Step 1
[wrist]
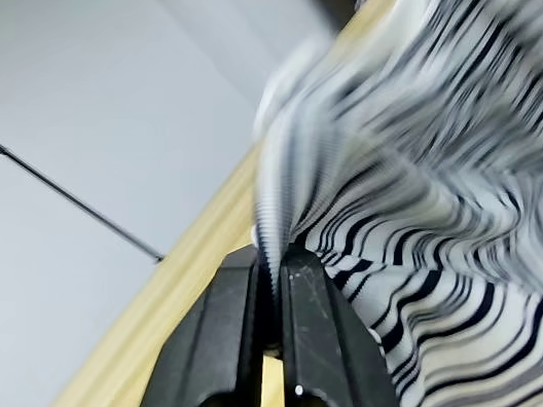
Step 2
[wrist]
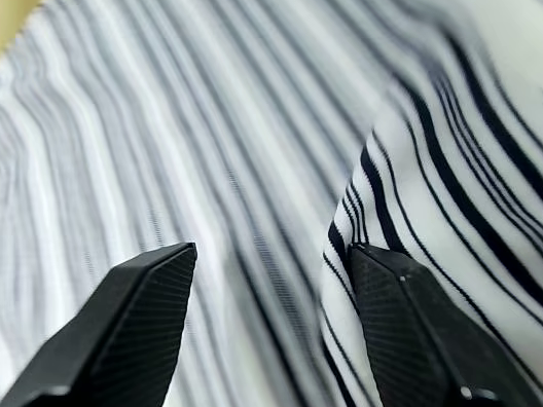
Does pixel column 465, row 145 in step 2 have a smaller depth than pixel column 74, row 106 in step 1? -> Yep.
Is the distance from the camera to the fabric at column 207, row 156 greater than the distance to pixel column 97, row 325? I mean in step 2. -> Yep.
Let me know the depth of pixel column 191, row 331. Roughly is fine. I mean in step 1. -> Roughly 0.06 m.
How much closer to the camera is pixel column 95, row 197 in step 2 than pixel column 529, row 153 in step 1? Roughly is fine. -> 0.03 m.
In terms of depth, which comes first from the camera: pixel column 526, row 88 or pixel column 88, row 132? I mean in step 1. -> Pixel column 526, row 88.
